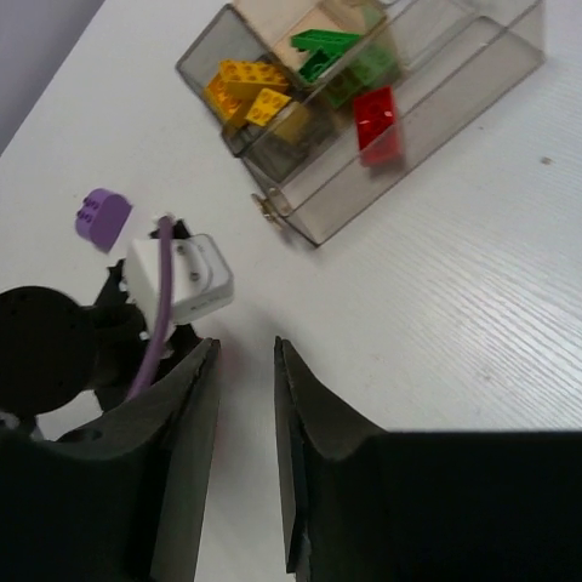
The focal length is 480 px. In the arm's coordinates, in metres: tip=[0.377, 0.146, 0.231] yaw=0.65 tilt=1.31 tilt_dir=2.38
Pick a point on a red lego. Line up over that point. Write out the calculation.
Red lego: at (376, 112)
Spot straight below the gripper: (412, 426)
Error right in the picture ≈ 0.003 m
Error up in the picture ≈ 0.247 m
Picture right, in the arm's axes = (cos(yaw), sin(yaw)) = (cos(0.65), sin(0.65)) = (0.796, 0.605)
Picture up, in the arm's axes = (-sin(yaw), cos(yaw)) = (-0.605, 0.796)
Move = error right · picture right + error up · picture up = 0.003 · (0.796, 0.605) + 0.247 · (-0.605, 0.796) = (-0.147, 0.198) m
Target = tip + move = (0.377, 0.146) + (-0.147, 0.198) = (0.230, 0.344) m
Length of the move = √((-0.147)² + 0.198²) = 0.247 m
Lined up to begin with (within 0.02 m)? 0.247 ≥ 0.02, so no
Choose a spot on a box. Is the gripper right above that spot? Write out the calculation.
Box: at (449, 55)
Spot straight below the gripper: (412, 426)
Error right in the picture ≈ 0.064 m
Error up in the picture ≈ 0.294 m
Picture right, in the arm's axes = (cos(yaw), sin(yaw)) = (cos(0.65), sin(0.65)) = (0.796, 0.605)
Picture up, in the arm's axes = (-sin(yaw), cos(yaw)) = (-0.605, 0.796)
Move = error right · picture right + error up · picture up = 0.064 · (0.796, 0.605) + 0.294 · (-0.605, 0.796) = (-0.127, 0.273) m
Target = tip + move = (0.377, 0.146) + (-0.127, 0.273) = (0.250, 0.419) m
Length of the move = √((-0.127)² + 0.273²) = 0.301 m
Lined up (within 0.02 m)? 0.301 ≥ 0.02, so no
